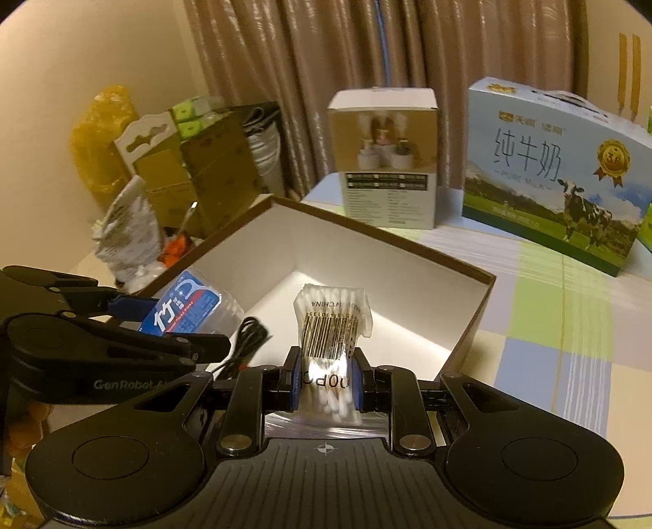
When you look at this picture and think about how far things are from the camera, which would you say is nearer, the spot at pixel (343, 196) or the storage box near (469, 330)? The closer one is the storage box near (469, 330).
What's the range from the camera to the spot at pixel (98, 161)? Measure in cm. 95.6 centimetres or so.
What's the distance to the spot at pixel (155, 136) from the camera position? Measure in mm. The camera is 1068 millimetres from the spot at pixel (155, 136).
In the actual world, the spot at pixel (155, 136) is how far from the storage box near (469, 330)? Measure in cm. Estimated: 138.9 centimetres.
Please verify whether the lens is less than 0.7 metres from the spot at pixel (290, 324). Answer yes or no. yes
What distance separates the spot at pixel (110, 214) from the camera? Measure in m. Its depth is about 0.773 metres.
